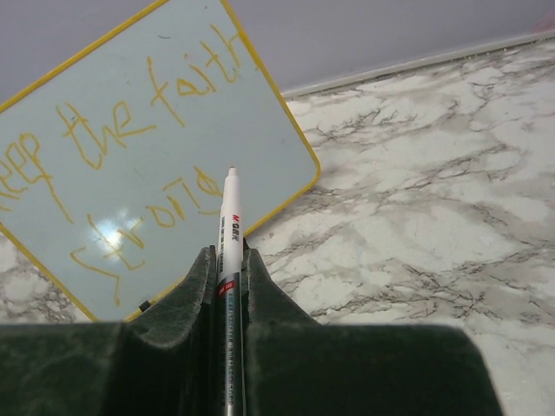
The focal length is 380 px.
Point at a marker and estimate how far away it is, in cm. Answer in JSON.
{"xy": [230, 405], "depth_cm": 8.9}
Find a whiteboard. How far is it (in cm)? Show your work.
Pixel: (98, 169)
Opposite edges: (16, 245), (267, 74)
Span in pixels = √((267 - 16)² + (245 - 74)²) = 304 px
True span ≈ 34.5 cm
Depth = focal length × true span / span in pixels = 380 × 34.5 / 304 = 43.1 cm
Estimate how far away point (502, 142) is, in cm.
45.0
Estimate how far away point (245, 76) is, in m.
0.437
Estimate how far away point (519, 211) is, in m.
0.389
